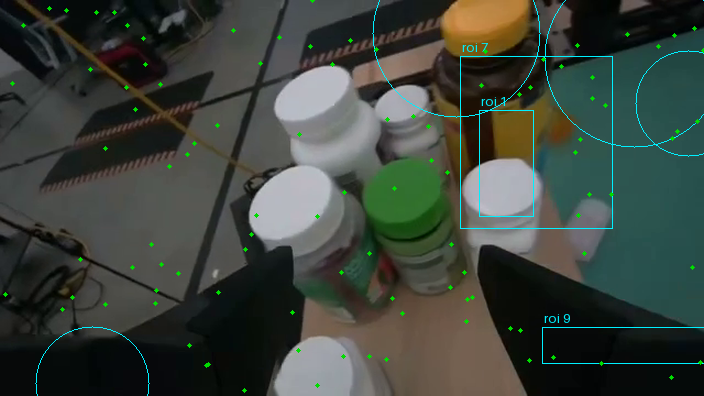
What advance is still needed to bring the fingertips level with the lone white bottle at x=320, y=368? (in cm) Approx. 3.4 centimeters.
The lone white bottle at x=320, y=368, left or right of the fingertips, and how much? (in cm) About 2.7 centimeters left.
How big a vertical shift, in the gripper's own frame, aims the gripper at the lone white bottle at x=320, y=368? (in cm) Offset is 7.6 centimeters down.
